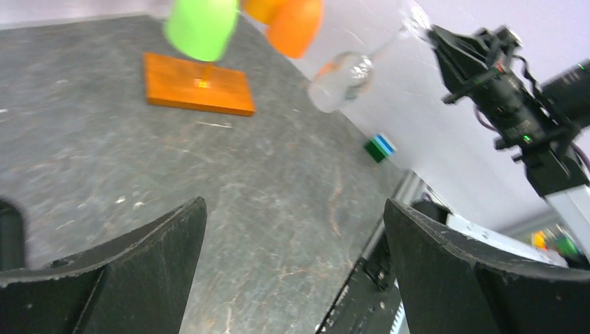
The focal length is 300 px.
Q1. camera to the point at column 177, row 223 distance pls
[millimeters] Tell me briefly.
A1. The camera is 112 mm from the point at column 177, row 223.

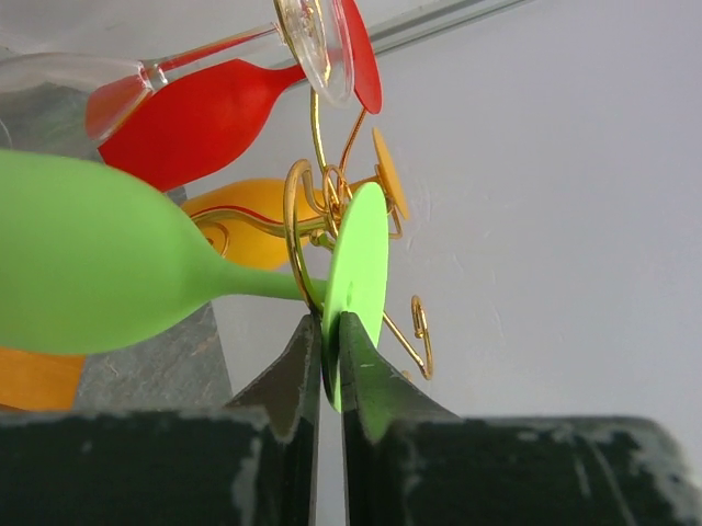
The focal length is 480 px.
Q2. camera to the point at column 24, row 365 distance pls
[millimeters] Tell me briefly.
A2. The camera is 373 mm from the point at column 24, row 365.

